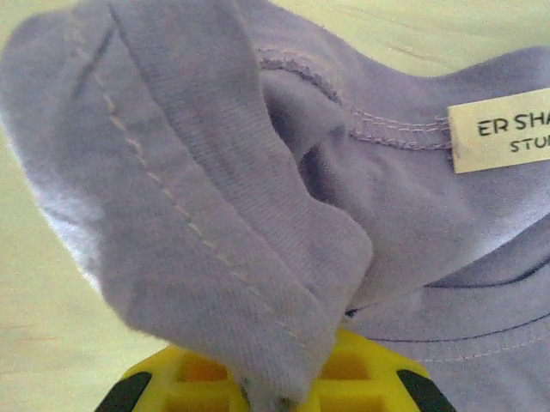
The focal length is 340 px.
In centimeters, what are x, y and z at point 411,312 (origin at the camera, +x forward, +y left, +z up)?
(15.3, -6.4, -4.8)

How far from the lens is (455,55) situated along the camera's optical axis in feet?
0.493

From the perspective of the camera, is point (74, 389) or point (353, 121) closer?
point (353, 121)

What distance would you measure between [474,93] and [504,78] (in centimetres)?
1.2

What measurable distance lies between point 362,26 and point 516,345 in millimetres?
163

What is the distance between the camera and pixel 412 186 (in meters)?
0.136

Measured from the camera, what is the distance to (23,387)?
19.7cm

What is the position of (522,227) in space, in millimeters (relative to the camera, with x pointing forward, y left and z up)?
(135, -102, -8)

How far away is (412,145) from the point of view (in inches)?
5.53

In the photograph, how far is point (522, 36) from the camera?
146 mm

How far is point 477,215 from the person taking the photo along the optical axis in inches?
5.29

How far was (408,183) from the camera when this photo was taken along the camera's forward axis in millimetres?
137

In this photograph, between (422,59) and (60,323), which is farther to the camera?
(60,323)

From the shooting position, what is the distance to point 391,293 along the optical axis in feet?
0.459

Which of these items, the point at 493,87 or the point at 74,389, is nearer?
the point at 493,87

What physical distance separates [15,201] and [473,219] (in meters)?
0.229

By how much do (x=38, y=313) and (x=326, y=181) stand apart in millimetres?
181

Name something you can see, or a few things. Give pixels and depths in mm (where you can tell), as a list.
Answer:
- t-shirt (216, 171)
- white label (504, 129): 131 mm
